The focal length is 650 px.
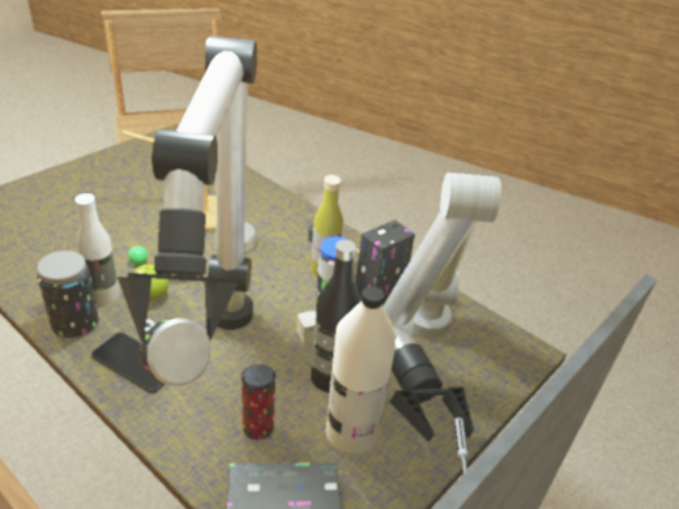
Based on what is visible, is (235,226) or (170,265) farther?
(235,226)

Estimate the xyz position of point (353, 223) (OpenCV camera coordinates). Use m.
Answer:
(0.061, -0.136, 2.889)

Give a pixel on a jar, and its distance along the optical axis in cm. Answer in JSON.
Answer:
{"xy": [67, 294], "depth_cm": 112.7}

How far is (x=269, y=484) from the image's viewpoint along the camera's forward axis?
95.3 centimetres

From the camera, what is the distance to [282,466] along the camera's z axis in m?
0.979

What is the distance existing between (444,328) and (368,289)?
413 millimetres

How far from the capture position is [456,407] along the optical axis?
1037 mm

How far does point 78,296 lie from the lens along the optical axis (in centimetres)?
114.5

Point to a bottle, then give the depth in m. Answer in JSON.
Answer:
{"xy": [327, 219], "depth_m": 1.304}

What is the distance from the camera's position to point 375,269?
1.259 m

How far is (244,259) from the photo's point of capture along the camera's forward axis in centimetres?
119.6

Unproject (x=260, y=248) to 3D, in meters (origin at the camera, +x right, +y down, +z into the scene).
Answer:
(-0.178, -0.013, 1.458)

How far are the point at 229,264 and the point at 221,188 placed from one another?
146mm

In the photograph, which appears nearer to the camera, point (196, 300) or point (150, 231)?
point (196, 300)

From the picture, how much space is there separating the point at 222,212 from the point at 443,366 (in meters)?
0.500

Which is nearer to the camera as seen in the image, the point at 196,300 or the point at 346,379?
the point at 346,379

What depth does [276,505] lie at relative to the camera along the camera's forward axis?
927mm

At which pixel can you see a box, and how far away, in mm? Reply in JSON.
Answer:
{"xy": [384, 257], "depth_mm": 1241}

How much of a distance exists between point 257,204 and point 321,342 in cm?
61.1

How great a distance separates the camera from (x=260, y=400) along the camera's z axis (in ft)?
3.237
